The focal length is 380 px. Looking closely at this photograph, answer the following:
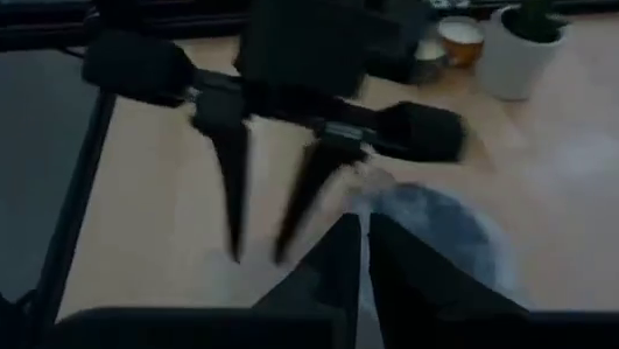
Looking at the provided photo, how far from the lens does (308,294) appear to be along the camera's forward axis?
6.1 cm

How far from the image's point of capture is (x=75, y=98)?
1.445 feet

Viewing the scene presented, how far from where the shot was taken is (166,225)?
33.3 cm

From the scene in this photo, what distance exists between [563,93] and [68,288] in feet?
1.784

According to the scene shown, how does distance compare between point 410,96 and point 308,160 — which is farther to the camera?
point 410,96

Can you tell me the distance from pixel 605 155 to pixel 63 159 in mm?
554

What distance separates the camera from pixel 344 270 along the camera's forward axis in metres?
0.070

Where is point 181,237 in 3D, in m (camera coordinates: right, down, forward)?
(-0.108, 0.053, 0.326)

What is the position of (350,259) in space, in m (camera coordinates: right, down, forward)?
(0.008, 0.017, 0.074)

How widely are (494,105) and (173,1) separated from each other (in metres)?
0.436

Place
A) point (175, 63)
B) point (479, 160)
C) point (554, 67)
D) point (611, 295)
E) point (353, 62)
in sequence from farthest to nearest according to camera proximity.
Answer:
point (554, 67) > point (479, 160) > point (611, 295) > point (175, 63) > point (353, 62)

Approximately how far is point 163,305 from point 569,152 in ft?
1.346

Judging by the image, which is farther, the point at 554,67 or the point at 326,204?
the point at 554,67

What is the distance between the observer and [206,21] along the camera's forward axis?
0.500 metres

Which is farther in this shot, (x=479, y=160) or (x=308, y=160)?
(x=479, y=160)

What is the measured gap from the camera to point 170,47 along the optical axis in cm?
18.1

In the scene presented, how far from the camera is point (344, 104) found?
0.675ft

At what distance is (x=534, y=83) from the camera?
1.353 ft

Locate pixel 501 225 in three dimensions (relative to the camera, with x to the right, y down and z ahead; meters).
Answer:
(0.171, 0.046, 0.329)

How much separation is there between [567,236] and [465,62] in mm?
234

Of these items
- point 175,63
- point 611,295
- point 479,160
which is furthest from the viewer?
point 479,160

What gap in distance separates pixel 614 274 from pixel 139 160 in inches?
17.18

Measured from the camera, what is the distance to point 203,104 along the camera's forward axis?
0.608ft
